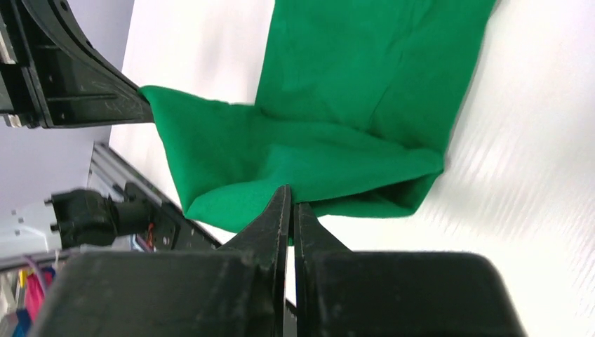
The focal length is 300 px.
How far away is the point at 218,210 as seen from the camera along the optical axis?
19.1cm

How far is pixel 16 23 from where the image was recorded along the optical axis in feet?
0.697

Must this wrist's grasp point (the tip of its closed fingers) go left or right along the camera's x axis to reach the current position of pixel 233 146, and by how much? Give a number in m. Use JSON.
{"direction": "left", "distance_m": 0.058}

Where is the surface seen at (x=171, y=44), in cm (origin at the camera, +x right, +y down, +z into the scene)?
(-22.7, -22.2, 53.6)

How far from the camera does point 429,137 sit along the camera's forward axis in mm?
267

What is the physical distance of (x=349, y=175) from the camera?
7.73 inches

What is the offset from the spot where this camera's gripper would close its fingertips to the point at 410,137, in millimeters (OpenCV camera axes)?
(104, -46, 126)

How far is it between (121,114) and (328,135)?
0.190 metres

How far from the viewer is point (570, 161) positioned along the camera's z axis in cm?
21.7

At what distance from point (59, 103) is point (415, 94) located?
301 mm

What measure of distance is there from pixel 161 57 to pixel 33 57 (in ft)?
1.192

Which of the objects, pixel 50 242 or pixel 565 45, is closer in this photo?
pixel 565 45

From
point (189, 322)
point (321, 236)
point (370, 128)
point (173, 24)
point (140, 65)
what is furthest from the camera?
point (140, 65)

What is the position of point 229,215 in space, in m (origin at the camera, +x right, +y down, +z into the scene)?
(-0.042, 0.028, 0.183)

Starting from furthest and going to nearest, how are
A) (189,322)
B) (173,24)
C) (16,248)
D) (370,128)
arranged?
1. (173,24)
2. (16,248)
3. (370,128)
4. (189,322)

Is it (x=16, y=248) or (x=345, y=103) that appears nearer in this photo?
(x=345, y=103)

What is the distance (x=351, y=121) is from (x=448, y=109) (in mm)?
89

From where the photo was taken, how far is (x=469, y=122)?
0.838ft

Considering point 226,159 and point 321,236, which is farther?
point 226,159

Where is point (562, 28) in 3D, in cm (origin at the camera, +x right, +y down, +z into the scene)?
(19.3, -10.3, 22.1)

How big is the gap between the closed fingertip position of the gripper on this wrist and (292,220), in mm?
35

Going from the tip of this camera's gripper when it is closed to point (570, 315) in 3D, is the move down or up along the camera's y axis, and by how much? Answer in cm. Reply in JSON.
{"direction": "down", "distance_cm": 8.8}

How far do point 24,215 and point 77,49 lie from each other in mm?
318

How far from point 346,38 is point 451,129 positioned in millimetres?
144

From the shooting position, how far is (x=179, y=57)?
0.521 meters

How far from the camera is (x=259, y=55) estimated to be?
15.92 inches

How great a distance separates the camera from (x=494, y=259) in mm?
244
